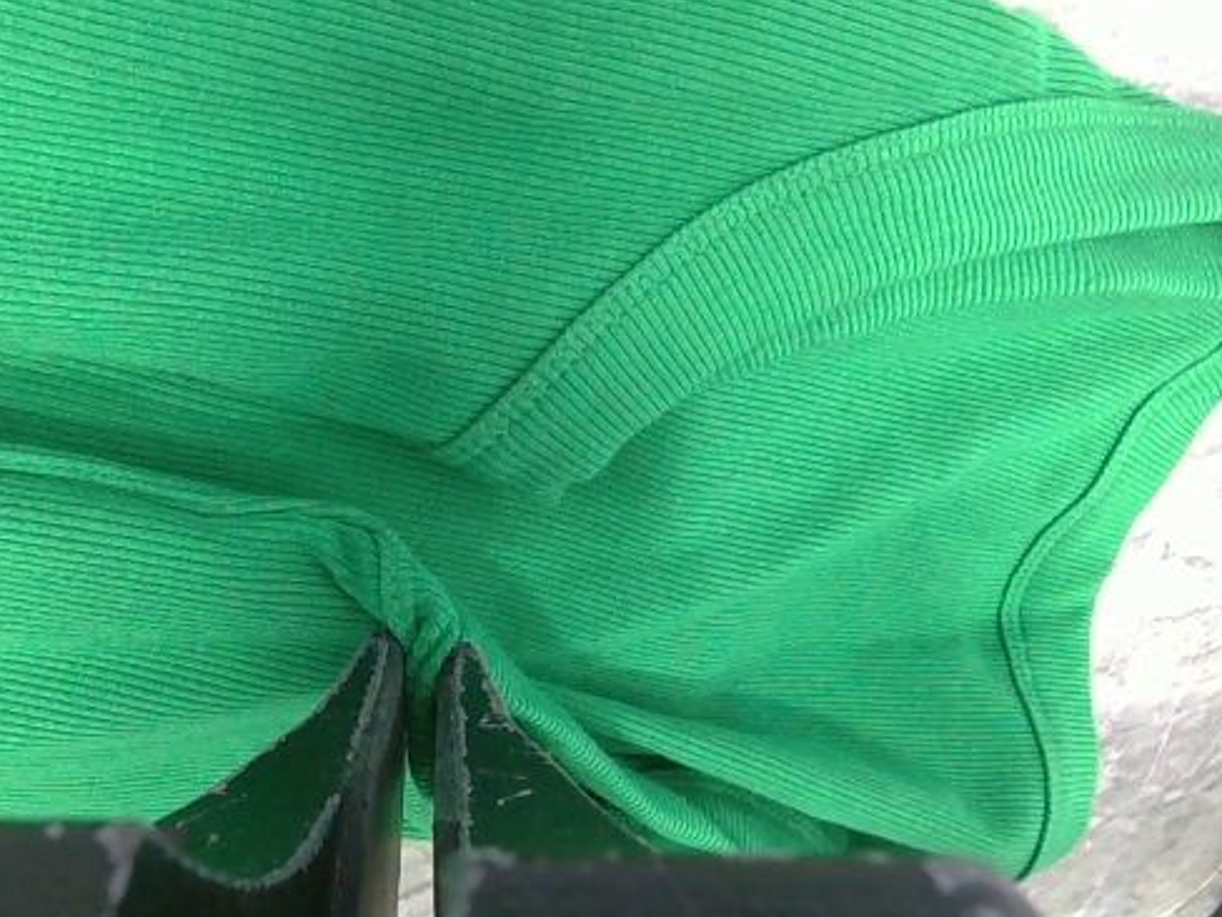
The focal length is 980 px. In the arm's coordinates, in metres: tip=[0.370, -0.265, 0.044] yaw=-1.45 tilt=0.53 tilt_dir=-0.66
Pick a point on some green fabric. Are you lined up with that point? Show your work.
Green fabric: at (717, 329)
Spot straight below the gripper: (400, 612)
Gap right in the image ≈ 0.058 m
Gap up in the image ≈ 0.039 m
Image right, in the arm's axes = (cos(yaw), sin(yaw)) = (cos(-1.45), sin(-1.45)) = (0.121, -0.993)
Image up, in the arm's axes = (-sin(yaw), cos(yaw)) = (0.993, 0.121)
Move = gap right × image right + gap up × image up = 0.058 × (0.121, -0.993) + 0.039 × (0.993, 0.121) = (0.046, -0.053) m
Target = tip + move = (0.370, -0.265) + (0.046, -0.053) = (0.416, -0.318) m
Distance to move = √(0.046² + (-0.053)²) = 0.070 m
Lined up (within 0.02 m)? 0.070 ≥ 0.02, so no
